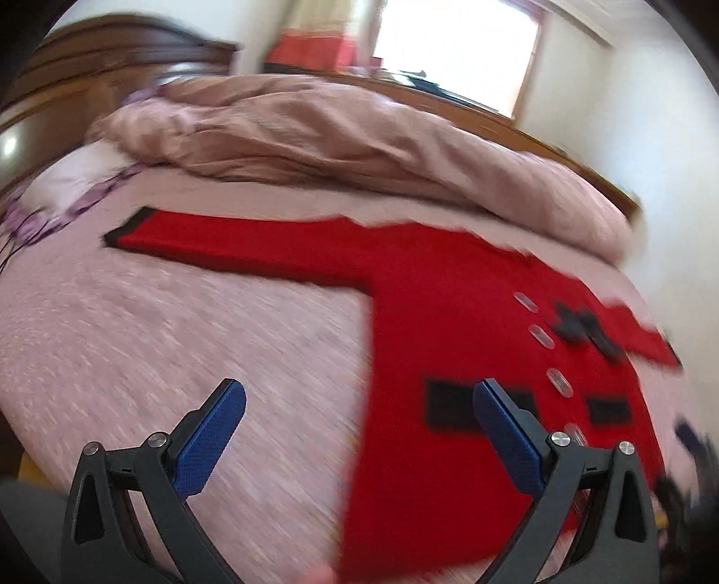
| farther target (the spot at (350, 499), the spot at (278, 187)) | spot at (278, 187) |
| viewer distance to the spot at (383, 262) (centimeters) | 32.9 |
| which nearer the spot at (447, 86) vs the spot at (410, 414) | spot at (410, 414) |
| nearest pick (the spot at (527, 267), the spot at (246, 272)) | spot at (246, 272) |
